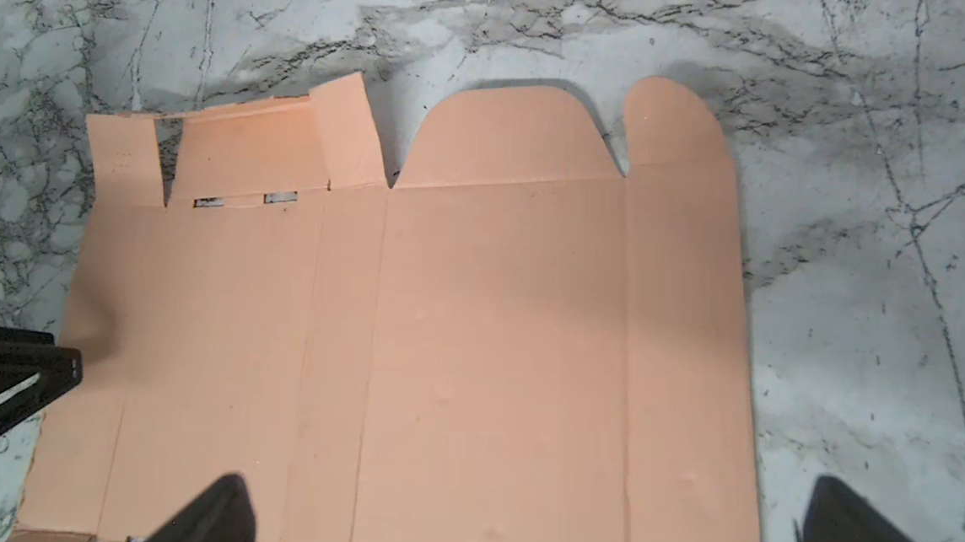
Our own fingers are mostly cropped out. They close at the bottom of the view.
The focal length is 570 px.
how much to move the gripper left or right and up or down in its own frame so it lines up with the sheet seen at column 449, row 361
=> 3.6 centimeters to the left / 6.6 centimeters down
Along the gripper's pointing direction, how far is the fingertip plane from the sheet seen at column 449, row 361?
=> 10.9 centimeters
